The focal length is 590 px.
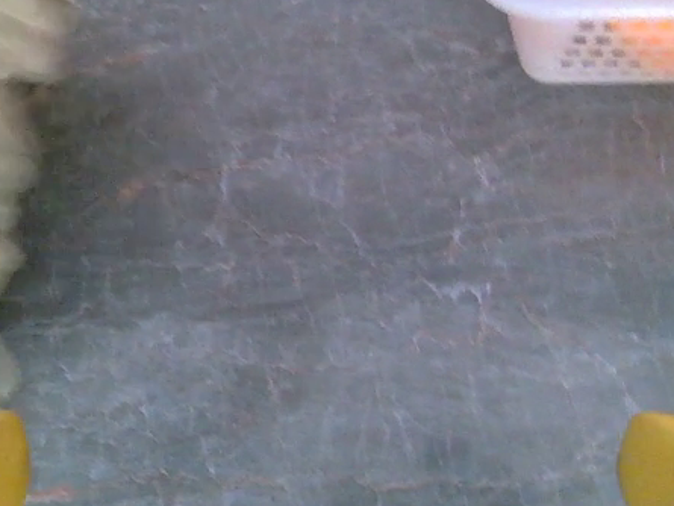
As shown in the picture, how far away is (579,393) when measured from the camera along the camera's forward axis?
279 millimetres

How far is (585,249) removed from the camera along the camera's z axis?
30.0 centimetres

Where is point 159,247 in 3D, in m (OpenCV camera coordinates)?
(-0.102, -0.003, 0.339)

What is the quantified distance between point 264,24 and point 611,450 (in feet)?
1.025

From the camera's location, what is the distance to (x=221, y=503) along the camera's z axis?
0.288 metres

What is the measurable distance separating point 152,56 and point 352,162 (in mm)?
163

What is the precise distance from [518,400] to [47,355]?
0.250m

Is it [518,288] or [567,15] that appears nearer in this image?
[567,15]

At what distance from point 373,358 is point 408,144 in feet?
0.398

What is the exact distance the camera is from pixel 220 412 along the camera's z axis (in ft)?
0.992

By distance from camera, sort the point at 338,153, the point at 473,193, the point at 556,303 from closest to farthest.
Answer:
the point at 556,303 < the point at 473,193 < the point at 338,153

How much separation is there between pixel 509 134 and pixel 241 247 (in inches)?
6.37

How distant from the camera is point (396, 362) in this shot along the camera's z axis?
0.974 ft

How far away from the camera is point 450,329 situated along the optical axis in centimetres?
29.8

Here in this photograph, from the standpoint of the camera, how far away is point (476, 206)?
317 millimetres

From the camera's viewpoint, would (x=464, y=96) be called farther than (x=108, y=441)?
Yes

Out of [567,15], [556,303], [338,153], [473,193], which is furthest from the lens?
[338,153]

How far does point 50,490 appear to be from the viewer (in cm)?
30.3

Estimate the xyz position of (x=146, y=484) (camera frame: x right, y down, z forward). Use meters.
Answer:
(-0.095, 0.114, 0.297)

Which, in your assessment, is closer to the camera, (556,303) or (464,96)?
(556,303)

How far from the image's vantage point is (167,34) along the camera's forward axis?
392 mm

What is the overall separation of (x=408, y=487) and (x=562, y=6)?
0.216 meters

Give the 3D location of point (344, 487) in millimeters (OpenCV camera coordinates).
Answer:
(3, 109, 282)
